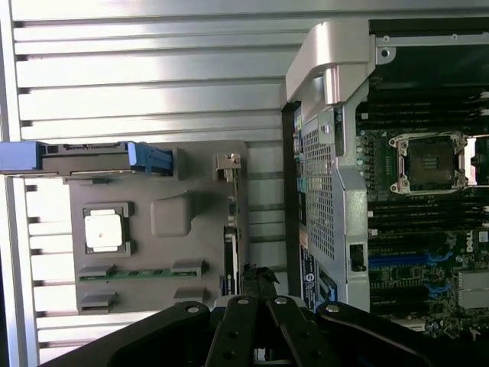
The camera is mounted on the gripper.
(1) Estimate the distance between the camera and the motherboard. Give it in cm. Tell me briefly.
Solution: 36.3 centimetres, roughly.
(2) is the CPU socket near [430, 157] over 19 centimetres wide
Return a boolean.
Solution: false
